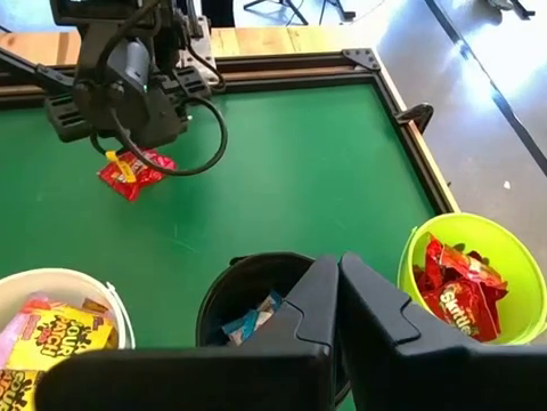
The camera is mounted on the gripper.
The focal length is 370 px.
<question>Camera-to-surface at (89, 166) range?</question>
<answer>Approximately 54.1 cm.</answer>
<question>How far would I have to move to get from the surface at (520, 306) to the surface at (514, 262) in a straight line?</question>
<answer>Approximately 4.8 cm.</answer>
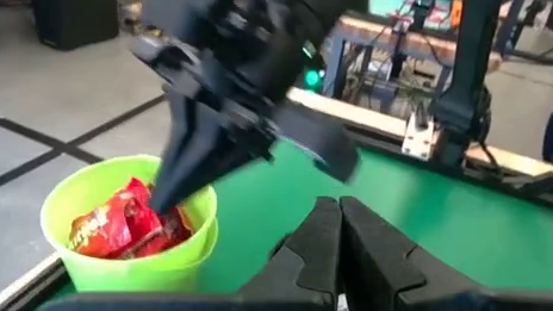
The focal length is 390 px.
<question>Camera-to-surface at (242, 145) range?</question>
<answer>Approximately 24.8 cm.</answer>
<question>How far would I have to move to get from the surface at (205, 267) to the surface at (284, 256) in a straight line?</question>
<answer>Approximately 41.1 cm.</answer>
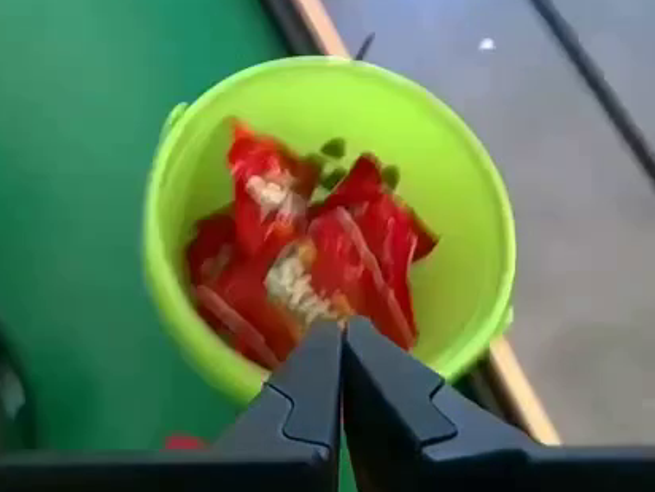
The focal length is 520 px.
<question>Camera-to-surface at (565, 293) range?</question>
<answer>Approximately 137.3 cm.</answer>
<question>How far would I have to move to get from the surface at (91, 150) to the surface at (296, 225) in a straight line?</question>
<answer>Approximately 16.5 cm.</answer>
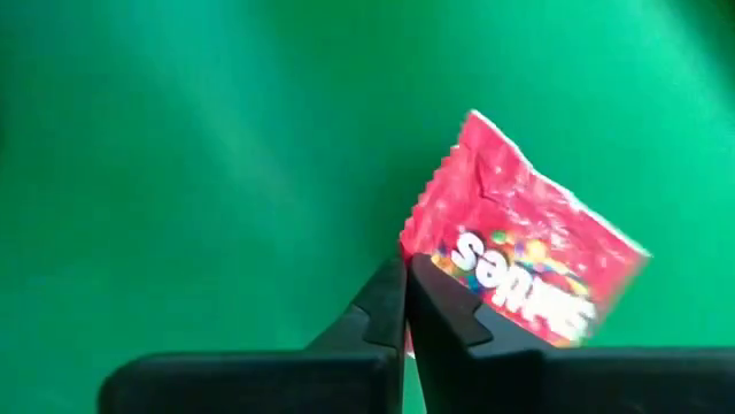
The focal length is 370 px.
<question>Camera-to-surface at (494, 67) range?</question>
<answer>Approximately 12.8 cm.</answer>
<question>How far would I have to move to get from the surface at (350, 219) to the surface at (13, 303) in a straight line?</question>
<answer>Approximately 11.7 cm.</answer>
